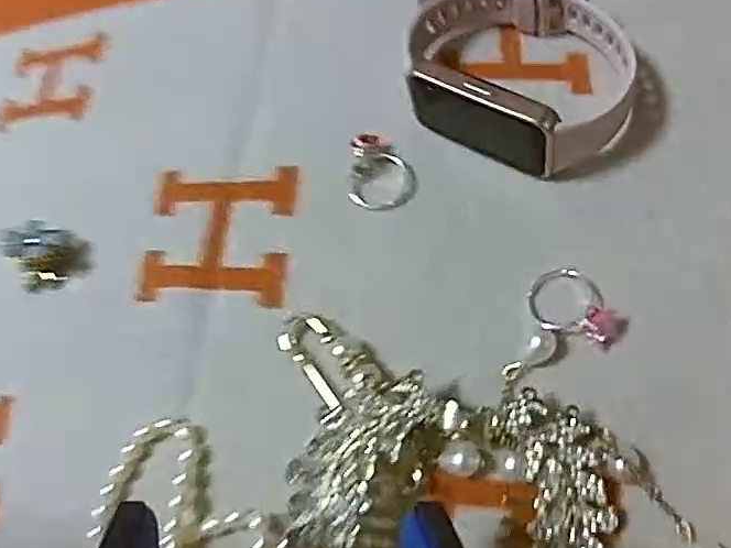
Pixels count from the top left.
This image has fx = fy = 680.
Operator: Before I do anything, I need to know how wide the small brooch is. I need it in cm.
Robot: 2.2 centimetres.
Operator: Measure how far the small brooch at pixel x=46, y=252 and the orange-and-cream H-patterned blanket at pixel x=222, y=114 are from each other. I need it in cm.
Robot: 7.2 centimetres.
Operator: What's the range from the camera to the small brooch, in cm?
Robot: 20.6 centimetres.
